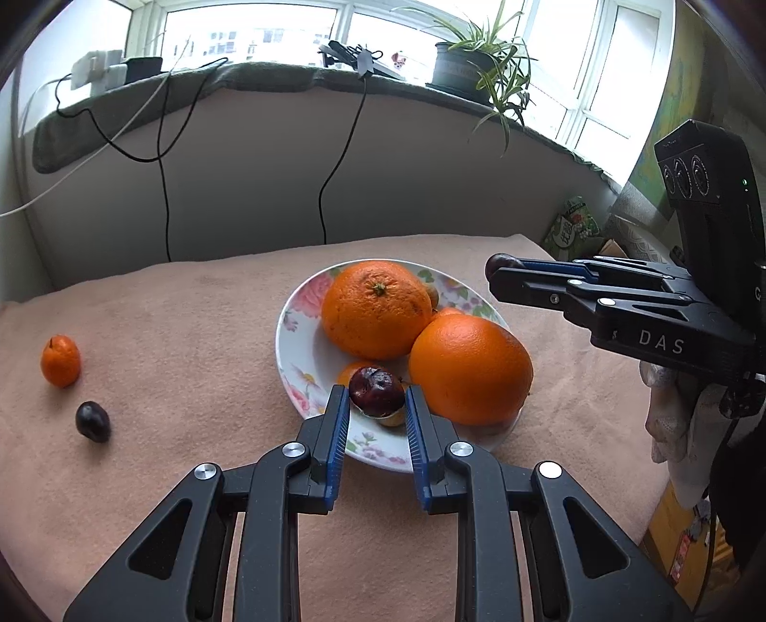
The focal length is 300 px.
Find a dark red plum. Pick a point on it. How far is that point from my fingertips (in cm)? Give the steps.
Where the fingertips would meet: pixel (376, 395), depth ~ 13.1 cm
Dark red plum: pixel (376, 397), depth ~ 11.4 cm
Forward = object depth - fingertip depth = 11.4 - 13.1 = -1.7 cm
Right of the fingertips ~ 0.0 cm
Down from the fingertips ~ -0.3 cm
Total distance = sqrt(forward**2 + right**2 + down**2) = sqrt((-1.7)**2 + 0.0**2 + (-0.3)**2) = 1.7 cm
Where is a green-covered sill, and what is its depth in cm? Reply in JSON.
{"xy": [268, 79], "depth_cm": 25.2}
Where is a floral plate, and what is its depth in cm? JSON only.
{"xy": [299, 329], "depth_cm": 19.1}
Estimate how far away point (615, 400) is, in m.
0.23
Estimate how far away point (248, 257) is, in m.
0.27
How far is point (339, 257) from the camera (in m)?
0.30
